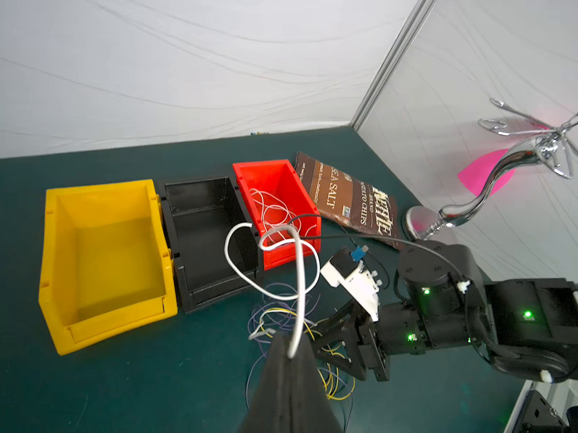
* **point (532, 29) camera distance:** 482 millimeters
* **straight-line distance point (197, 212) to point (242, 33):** 331 millimeters
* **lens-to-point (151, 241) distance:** 386 millimeters
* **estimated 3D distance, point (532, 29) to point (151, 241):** 823 millimeters
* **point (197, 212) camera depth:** 441 millimeters
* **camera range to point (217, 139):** 575 millimeters
